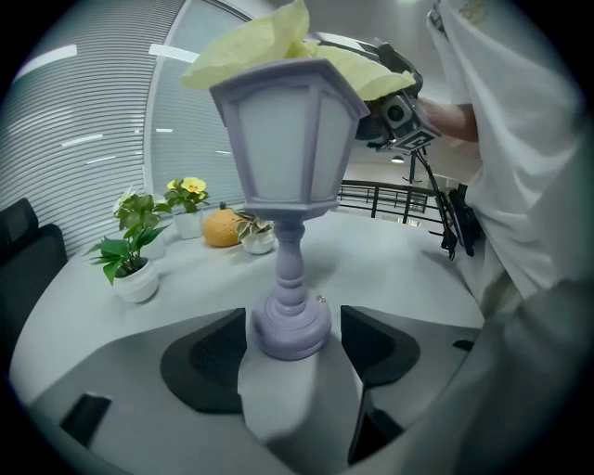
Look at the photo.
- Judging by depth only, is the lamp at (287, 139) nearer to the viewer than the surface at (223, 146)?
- yes
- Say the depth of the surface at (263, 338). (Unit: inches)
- 3.6 in
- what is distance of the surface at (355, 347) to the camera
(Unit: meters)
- 0.066 m
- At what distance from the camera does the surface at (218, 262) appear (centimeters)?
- 21.8 cm
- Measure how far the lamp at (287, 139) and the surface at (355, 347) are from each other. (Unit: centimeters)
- 11.0 cm
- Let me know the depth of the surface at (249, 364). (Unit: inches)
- 3.3 in
